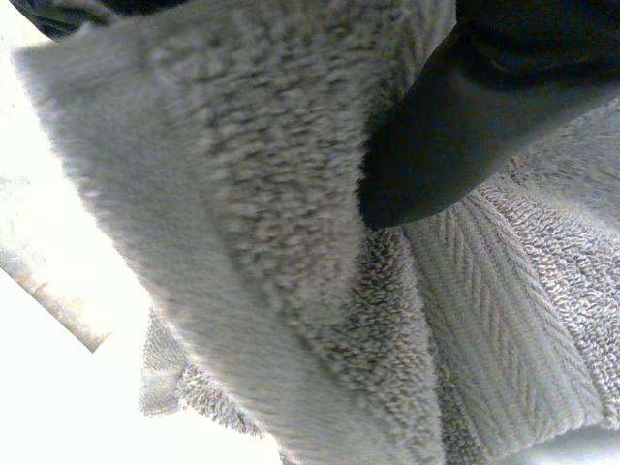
> How far is the spot at [46, 386] from where the picture was taken in centimetres? Digits only.
56.2
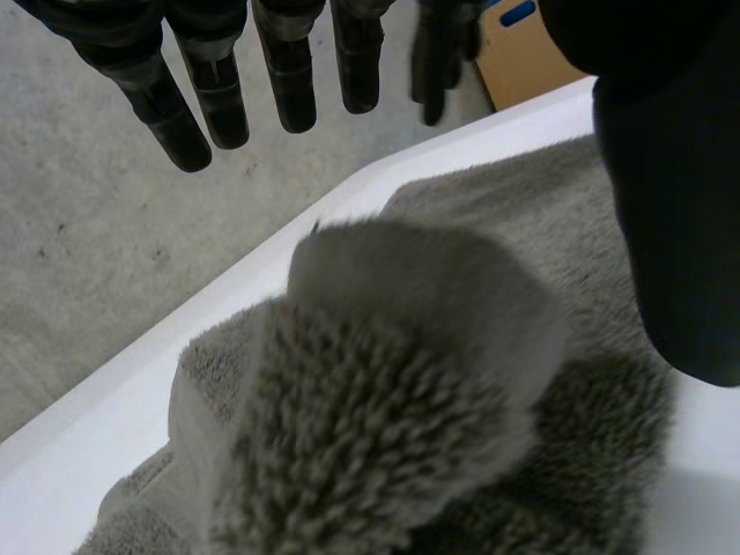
> How far is the spot at [382, 140] from where the picture was taken in centimetres? Digits only.
97.0
